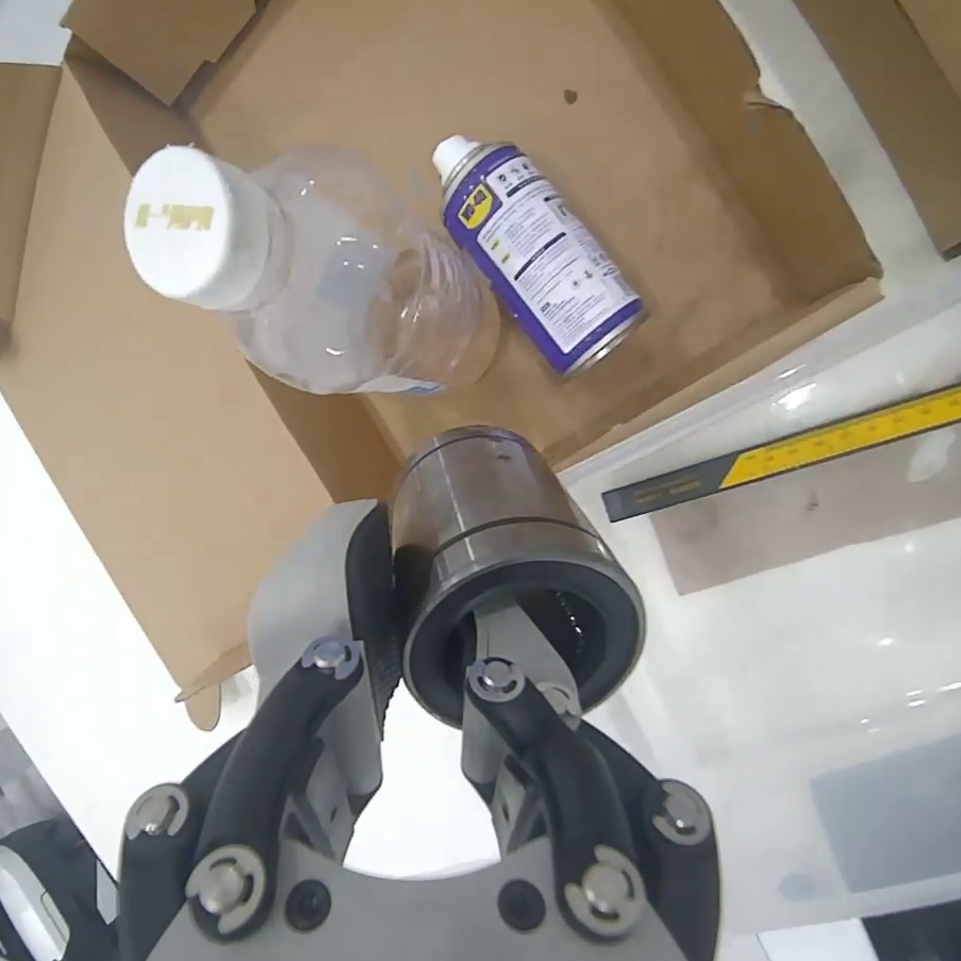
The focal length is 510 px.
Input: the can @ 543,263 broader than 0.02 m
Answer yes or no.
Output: Yes.
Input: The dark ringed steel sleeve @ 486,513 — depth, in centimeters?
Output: 11.9 cm.
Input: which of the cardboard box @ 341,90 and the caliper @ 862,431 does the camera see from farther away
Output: The cardboard box.
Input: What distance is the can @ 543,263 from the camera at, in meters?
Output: 0.200 m.
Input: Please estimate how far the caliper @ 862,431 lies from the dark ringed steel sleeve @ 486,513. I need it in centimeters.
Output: 19.5 cm.
